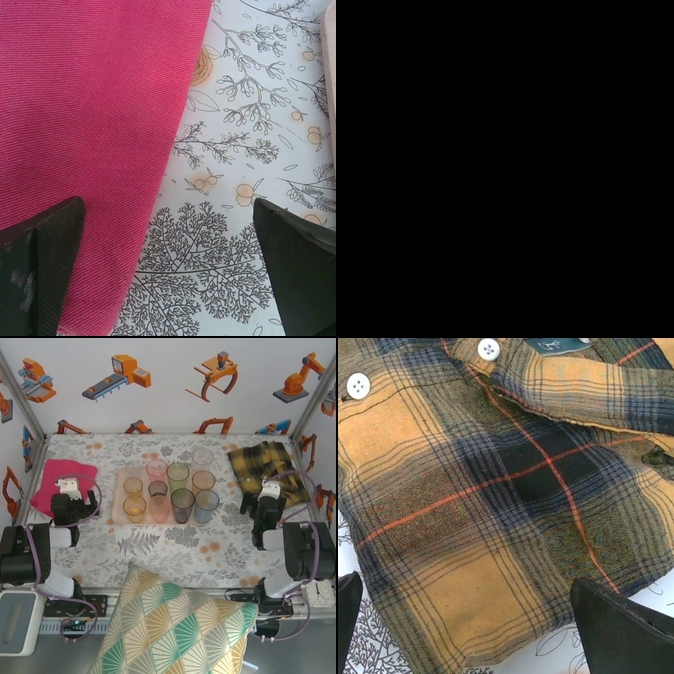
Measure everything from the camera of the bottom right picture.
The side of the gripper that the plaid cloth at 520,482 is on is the right.
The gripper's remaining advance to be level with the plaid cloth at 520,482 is 4.0 centimeters.
